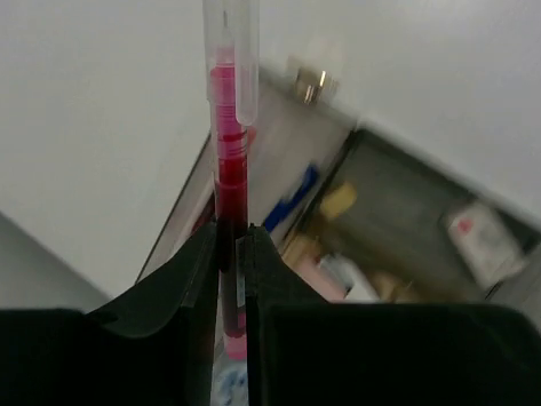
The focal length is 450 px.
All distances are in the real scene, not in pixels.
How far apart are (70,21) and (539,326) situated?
1.406 ft

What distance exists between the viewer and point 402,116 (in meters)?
0.316

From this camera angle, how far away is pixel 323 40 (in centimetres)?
31.2

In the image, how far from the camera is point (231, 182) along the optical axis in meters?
0.117

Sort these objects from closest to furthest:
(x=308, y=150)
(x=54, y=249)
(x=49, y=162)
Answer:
1. (x=308, y=150)
2. (x=49, y=162)
3. (x=54, y=249)

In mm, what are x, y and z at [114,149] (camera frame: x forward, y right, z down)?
(369, -131, -45)

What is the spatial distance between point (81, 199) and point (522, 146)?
349 mm

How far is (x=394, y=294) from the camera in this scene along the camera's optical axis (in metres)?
0.337

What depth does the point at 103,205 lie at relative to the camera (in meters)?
0.386

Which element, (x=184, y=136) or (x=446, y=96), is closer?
(x=446, y=96)

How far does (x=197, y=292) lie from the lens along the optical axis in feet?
0.303

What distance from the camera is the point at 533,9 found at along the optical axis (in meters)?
0.282

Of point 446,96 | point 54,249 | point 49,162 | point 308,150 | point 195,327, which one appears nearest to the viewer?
point 195,327

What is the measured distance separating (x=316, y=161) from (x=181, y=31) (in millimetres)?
142

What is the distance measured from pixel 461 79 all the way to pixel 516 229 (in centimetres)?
11.2

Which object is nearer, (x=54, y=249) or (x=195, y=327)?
(x=195, y=327)

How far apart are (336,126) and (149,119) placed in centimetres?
14.9

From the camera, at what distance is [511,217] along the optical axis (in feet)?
1.051

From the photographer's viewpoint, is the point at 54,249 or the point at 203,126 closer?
the point at 203,126

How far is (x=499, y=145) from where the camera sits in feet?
1.015

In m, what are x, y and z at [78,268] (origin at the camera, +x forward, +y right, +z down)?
(0.411, -0.179, 0.061)

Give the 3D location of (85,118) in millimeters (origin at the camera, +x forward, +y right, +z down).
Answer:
(367, -156, -71)

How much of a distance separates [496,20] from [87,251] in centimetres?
37.1
